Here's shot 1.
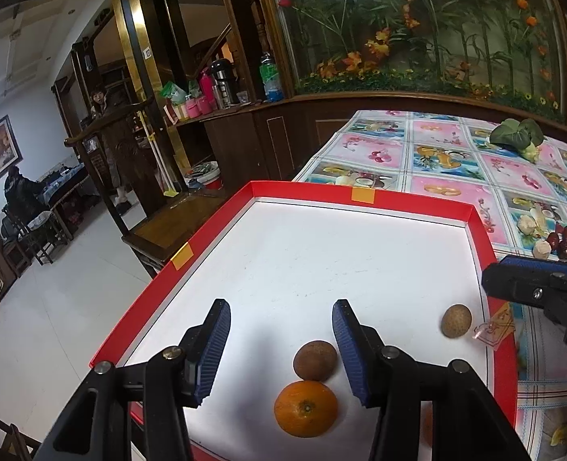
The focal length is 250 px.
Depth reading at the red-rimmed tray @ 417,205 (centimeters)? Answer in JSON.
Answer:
{"answer_cm": 23.3}
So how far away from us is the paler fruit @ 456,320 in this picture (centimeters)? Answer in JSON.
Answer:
{"answer_cm": 12.4}
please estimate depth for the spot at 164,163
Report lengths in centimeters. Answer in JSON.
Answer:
{"answer_cm": 184.6}
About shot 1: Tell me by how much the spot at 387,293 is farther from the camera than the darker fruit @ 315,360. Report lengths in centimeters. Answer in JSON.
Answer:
{"answer_cm": 5.2}
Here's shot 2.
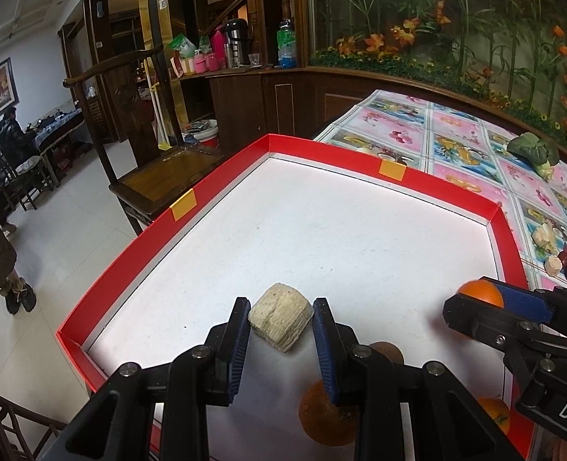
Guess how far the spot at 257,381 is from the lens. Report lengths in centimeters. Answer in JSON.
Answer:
{"answer_cm": 10.6}
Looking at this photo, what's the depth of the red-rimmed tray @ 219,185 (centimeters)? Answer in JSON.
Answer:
{"answer_cm": 20.6}
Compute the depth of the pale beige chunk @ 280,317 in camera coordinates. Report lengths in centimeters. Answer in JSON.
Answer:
{"answer_cm": 10.3}
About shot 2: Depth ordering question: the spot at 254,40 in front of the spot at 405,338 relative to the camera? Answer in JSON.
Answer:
{"answer": false}
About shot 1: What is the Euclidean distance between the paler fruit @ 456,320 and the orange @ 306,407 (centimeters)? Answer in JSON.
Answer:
{"answer_cm": 10.8}
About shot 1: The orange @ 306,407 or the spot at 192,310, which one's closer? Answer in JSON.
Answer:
{"answer": "orange @ 306,407"}
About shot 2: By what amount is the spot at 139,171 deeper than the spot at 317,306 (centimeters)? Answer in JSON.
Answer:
{"answer_cm": 78.5}
